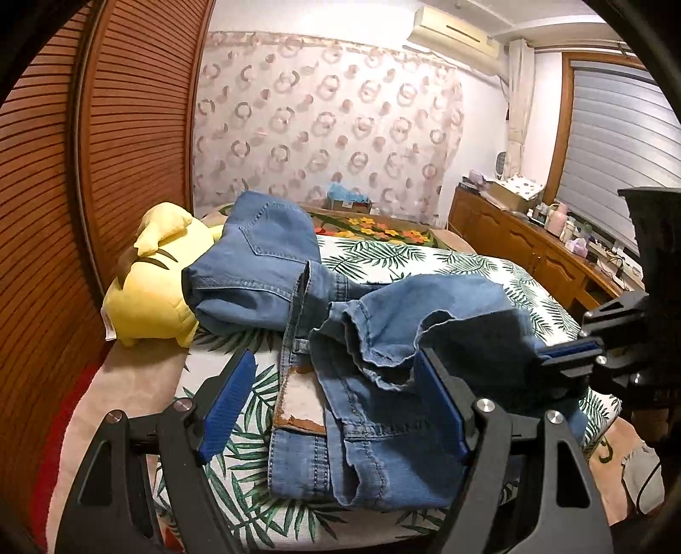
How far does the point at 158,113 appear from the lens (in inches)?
23.25

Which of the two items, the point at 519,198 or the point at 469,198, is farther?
the point at 469,198

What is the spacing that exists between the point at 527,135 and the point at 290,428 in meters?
2.584

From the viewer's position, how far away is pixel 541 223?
145.2cm

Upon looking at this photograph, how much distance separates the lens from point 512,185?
1.635m

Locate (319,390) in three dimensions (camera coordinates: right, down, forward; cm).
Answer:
(-1.1, 7.9, 18.8)

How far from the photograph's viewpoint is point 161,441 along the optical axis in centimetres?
5.2

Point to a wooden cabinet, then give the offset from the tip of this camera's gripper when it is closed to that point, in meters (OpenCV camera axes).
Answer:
(532, 239), offset (1.280, -0.336, 1.206)

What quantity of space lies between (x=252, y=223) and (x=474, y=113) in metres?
2.393

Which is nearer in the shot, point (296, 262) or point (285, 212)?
point (296, 262)

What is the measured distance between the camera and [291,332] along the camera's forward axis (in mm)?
239

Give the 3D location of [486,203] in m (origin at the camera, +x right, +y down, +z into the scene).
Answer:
(1.196, -0.649, 1.760)

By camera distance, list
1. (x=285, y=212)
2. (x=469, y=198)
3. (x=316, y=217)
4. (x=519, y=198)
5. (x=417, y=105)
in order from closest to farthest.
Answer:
(x=285, y=212) → (x=316, y=217) → (x=519, y=198) → (x=417, y=105) → (x=469, y=198)

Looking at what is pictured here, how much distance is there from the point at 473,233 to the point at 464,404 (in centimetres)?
221.1

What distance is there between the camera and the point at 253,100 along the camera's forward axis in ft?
4.994

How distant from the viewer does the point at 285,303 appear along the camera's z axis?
0.256m

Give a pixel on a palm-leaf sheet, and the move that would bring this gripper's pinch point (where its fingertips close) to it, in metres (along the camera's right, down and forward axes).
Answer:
(426, 260), offset (0.170, -0.082, 0.339)

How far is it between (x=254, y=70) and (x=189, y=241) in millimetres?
1728

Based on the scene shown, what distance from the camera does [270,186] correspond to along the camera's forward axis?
6.213 feet

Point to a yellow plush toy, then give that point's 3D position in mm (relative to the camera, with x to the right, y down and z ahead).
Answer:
[149,290], at (-332, 8, 387)
